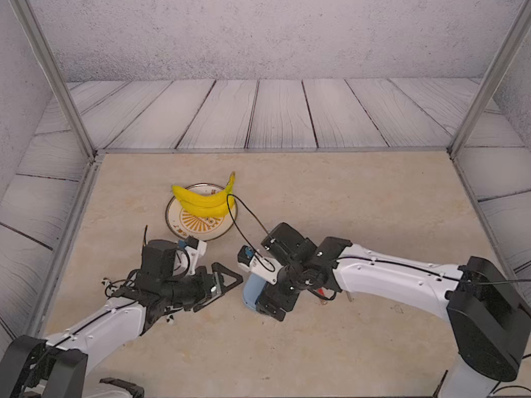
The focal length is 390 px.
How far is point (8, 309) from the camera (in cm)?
86.3
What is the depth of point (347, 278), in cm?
58.6
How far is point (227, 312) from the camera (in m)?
0.90
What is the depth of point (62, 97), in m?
1.08
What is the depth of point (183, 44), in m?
1.01
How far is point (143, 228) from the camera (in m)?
1.05
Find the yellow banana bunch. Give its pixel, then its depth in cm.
(215, 205), 104.1 cm
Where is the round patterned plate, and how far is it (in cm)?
(185, 222), 105.5 cm
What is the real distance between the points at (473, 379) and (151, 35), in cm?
96.9
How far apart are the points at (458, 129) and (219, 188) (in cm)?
76.5
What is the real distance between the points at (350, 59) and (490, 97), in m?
0.42
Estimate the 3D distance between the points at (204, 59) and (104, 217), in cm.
51.6
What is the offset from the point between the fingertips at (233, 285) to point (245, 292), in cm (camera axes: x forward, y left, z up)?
-0.5, -2.7, -1.2
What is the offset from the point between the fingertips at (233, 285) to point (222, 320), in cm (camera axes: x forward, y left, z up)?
3.2, 2.5, -8.8
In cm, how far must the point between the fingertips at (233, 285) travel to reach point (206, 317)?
11.2
